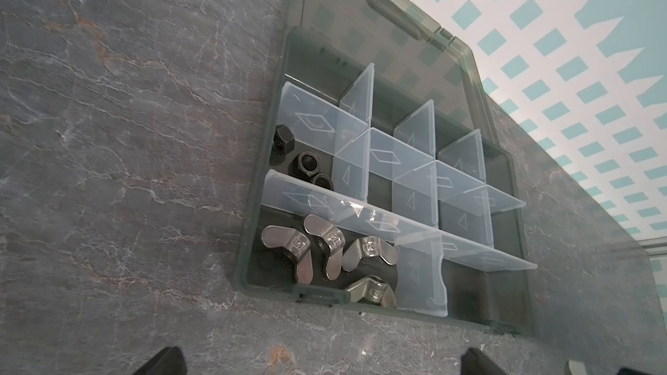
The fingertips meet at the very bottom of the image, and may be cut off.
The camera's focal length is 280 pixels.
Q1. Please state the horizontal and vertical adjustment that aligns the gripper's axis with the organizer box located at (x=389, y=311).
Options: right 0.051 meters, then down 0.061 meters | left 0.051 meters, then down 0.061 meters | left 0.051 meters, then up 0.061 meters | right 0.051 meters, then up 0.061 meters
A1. right 0.051 meters, then down 0.061 meters

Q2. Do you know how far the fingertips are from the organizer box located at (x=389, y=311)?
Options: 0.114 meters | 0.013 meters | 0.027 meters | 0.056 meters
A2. 0.114 meters

